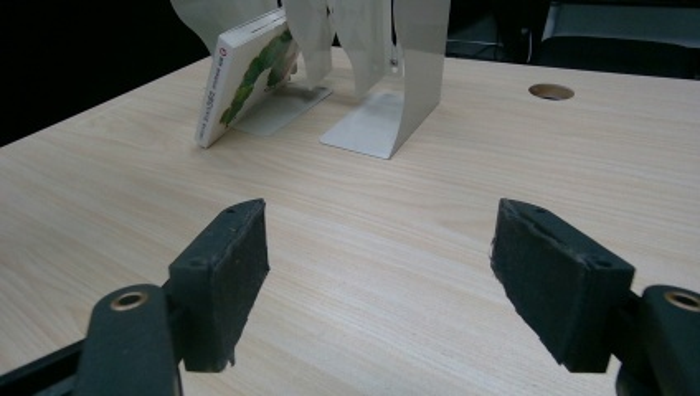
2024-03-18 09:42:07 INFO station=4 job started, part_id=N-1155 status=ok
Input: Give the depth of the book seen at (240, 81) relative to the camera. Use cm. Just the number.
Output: 36.4
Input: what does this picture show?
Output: it shows a robot gripper's open fingers over a light wood table with a book and some grey bookends near the back.
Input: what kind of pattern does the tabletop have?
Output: it has a light wood grain pattern with fine streaks.
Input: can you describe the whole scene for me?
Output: two dark gripper fingers reach in from the left and right over a pale wooden table. toward the back, a book with a green picture on its cover leans against some light grey bookends. there's also a round hole in the tabletop, and the background is mostly dark.
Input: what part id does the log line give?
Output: the part id in the log is N-1155.
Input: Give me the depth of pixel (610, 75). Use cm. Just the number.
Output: 45.0
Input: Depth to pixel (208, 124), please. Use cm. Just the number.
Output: 36.0
